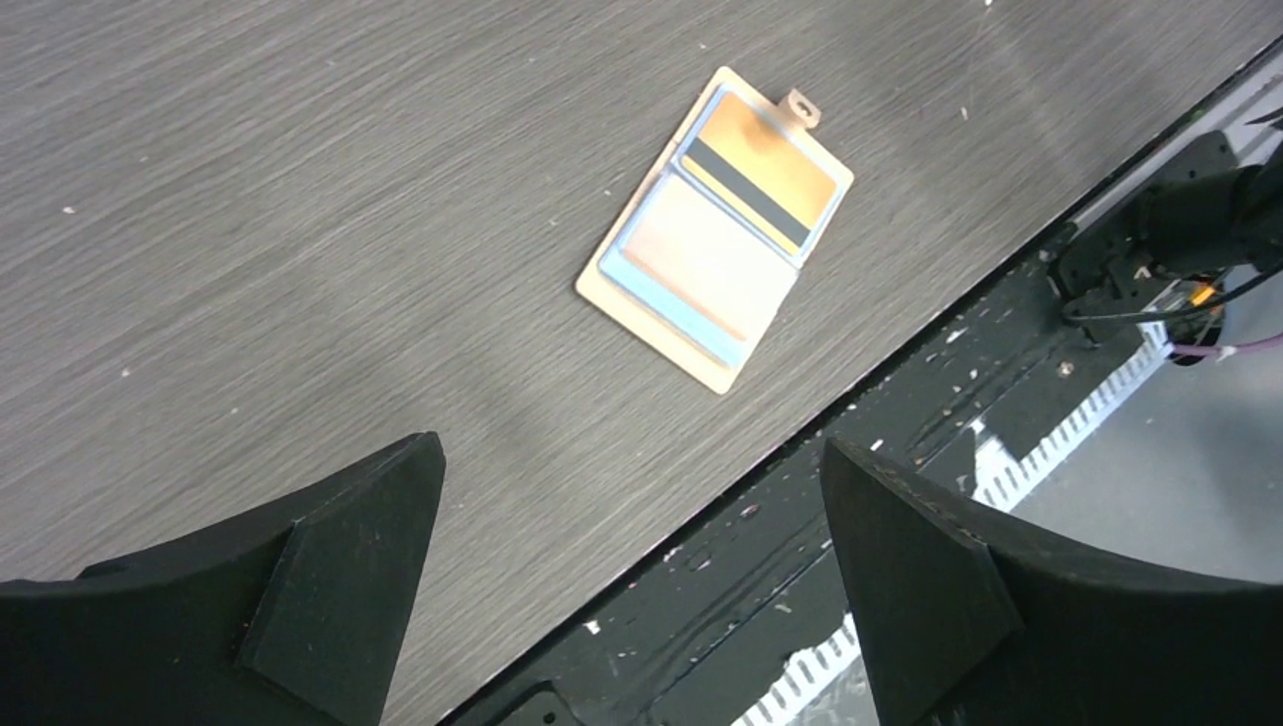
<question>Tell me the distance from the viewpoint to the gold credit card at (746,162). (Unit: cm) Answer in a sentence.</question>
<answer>Seen from the camera, the gold credit card at (746,162) lies at a depth of 36.6 cm.</answer>
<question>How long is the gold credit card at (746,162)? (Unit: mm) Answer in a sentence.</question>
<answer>Lengthwise, the gold credit card at (746,162) comes in at around 87 mm.</answer>
